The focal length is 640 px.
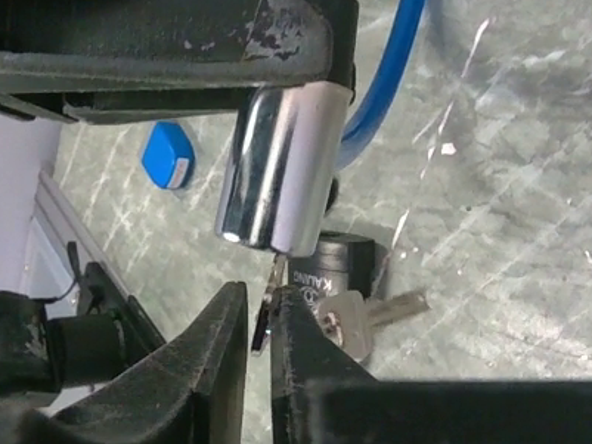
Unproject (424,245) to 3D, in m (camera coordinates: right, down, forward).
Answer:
(0.065, 0.012, 0.327)

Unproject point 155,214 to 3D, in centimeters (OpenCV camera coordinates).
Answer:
(-12.1, -0.6, 55.3)

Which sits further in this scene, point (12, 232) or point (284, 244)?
point (12, 232)

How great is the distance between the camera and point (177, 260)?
0.525 meters

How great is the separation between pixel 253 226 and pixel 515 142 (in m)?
0.184

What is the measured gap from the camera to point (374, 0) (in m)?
0.356

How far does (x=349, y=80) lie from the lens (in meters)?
0.143

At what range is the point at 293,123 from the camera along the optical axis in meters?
0.139

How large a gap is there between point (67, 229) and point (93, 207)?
69mm

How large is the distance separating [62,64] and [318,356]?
3.20 inches

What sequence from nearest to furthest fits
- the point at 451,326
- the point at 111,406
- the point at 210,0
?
the point at 111,406 < the point at 210,0 < the point at 451,326

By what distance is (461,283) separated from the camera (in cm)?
31.0

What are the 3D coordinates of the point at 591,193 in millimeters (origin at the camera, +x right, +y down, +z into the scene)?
(120, -11, 262)

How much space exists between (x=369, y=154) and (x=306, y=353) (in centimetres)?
27.0

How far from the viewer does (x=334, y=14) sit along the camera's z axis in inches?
5.42

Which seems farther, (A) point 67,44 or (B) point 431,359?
(B) point 431,359

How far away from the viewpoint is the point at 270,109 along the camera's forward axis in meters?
0.140

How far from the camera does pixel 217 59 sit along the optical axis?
0.441 feet

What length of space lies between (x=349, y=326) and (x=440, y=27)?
15.9 centimetres

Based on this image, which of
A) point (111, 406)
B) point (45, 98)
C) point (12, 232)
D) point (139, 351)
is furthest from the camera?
point (12, 232)

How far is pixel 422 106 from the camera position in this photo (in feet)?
1.080

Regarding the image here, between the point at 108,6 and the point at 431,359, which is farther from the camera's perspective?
the point at 431,359

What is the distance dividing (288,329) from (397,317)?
0.782 ft
